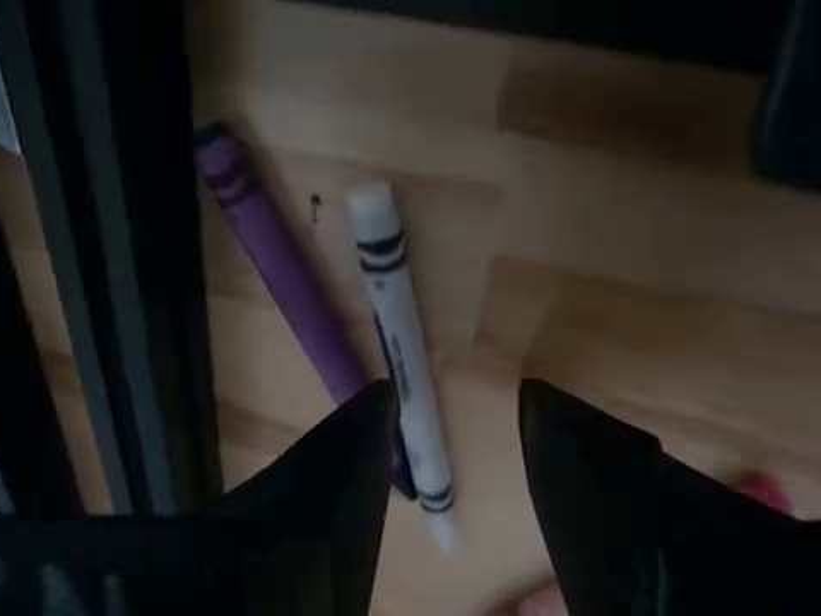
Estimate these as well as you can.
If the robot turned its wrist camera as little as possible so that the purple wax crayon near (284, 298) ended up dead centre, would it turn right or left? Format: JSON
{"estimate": "left"}
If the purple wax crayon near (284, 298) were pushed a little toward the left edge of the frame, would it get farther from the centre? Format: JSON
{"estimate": "yes"}
